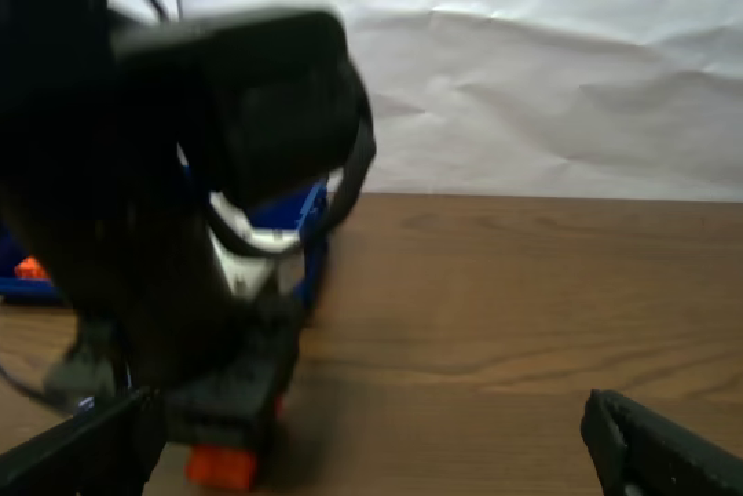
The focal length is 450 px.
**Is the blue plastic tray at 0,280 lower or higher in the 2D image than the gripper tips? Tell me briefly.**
In the 2D image, the blue plastic tray at 0,280 appears higher than the gripper tips.

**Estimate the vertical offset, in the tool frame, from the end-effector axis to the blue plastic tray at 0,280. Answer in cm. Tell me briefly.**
Go 12.6 cm down.

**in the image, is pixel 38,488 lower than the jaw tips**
Yes.

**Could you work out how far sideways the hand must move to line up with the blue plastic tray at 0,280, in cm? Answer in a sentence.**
Measured left/right from the fingertips, the blue plastic tray at 0,280 sits 32.5 cm to the left.

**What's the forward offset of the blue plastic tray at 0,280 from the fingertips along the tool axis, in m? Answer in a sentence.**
Depth-wise, along the approach, the blue plastic tray at 0,280 lies in front of the fingers by 0.242 m.

